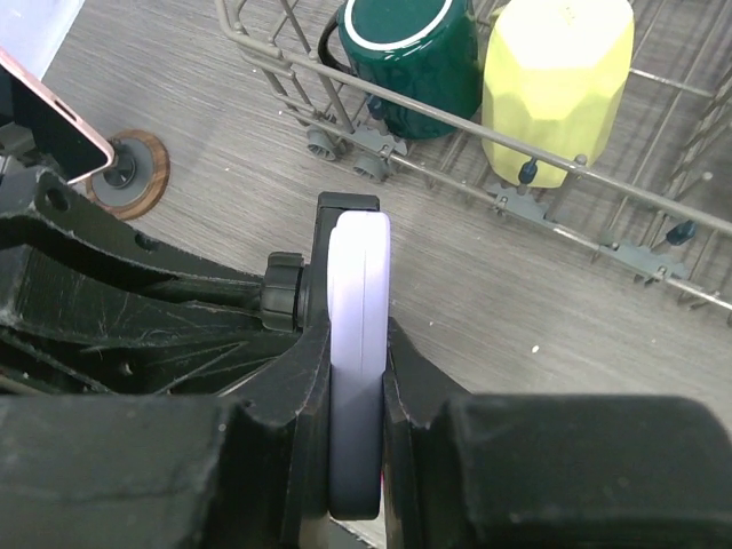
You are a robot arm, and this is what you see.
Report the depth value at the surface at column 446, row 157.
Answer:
14.7 in
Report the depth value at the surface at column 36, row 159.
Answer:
14.2 in
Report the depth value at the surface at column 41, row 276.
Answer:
4.8 in
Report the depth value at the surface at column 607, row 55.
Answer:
8.4 in
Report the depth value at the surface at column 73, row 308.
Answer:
5.1 in
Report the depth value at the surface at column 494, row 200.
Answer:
11.0 in
